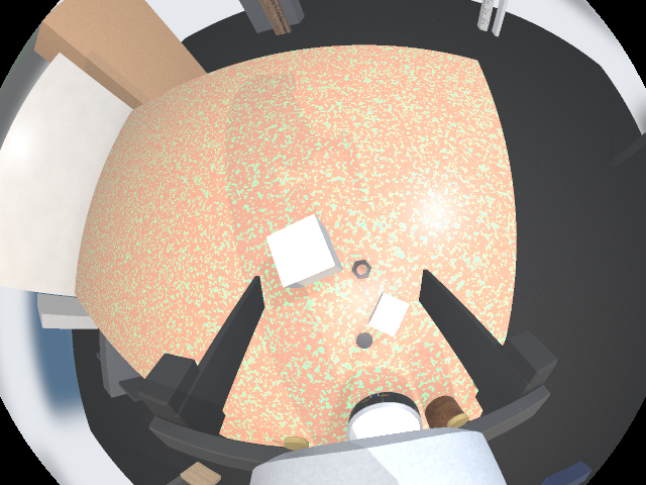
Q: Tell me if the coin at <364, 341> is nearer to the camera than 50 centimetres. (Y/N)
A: Y
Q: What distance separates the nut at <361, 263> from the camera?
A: The camera sees the nut at <361, 263> at a depth of 23.9 centimetres.
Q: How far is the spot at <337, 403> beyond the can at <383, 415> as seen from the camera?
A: Relative to the camera, the spot at <337, 403> is deeper than the can at <383, 415> by 4.4 centimetres.
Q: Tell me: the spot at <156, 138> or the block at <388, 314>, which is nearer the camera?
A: Comparing the spot at <156, 138> and the block at <388, 314>, the smaller distance from the camera belongs to the block at <388, 314>.
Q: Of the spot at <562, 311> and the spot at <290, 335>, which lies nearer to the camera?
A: Comparing the spot at <562, 311> and the spot at <290, 335>, the smaller distance from the camera belongs to the spot at <290, 335>.
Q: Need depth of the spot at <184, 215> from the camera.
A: The distance between the lens and the spot at <184, 215> is 33.0 centimetres.
